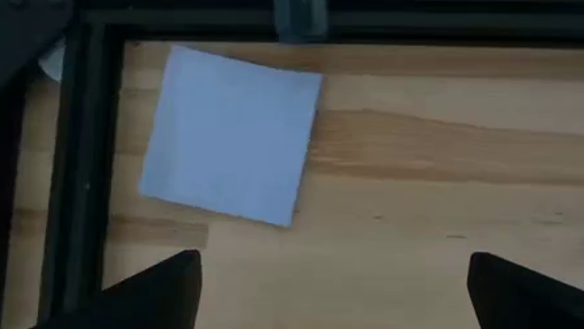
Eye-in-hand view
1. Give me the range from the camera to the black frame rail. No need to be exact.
20 cm.
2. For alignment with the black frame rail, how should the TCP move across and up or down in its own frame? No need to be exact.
Left: 14 cm / up: 7 cm.
